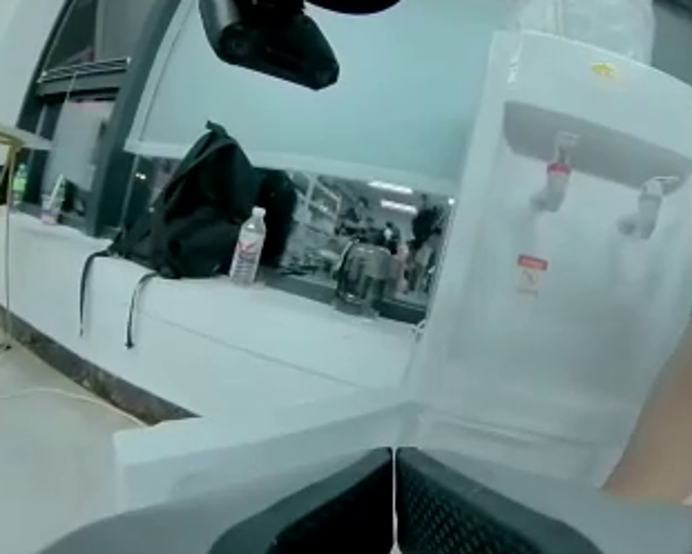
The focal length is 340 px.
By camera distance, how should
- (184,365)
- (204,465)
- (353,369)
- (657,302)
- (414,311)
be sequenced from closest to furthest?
(204,465) < (657,302) < (353,369) < (184,365) < (414,311)

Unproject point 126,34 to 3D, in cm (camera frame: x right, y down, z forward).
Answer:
(-117.3, -124.7, 141.1)

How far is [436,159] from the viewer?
1.069m

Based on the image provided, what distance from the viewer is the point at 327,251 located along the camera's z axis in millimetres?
1226

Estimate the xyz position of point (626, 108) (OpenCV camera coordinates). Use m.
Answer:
(0.332, -0.211, 0.302)

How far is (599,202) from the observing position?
1.120ft

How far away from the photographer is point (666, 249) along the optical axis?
311 mm

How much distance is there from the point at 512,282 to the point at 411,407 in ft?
0.631

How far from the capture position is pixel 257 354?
792 millimetres

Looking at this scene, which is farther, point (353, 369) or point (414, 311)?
point (414, 311)

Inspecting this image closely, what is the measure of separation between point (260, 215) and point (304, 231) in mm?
232

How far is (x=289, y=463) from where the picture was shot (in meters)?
0.255

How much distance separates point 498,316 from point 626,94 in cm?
32.5

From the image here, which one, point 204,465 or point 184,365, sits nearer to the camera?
point 204,465

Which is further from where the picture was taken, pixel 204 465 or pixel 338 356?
pixel 338 356

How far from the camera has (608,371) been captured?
338 mm

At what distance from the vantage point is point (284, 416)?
0.885 ft

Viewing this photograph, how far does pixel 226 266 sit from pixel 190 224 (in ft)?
0.617

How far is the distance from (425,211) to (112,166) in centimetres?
133.9

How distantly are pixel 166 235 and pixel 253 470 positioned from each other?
0.847m

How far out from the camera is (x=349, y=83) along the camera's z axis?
1.143m

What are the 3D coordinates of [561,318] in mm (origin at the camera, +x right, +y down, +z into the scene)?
(261, 50, 357)

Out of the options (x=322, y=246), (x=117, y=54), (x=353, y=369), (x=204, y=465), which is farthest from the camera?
(x=117, y=54)
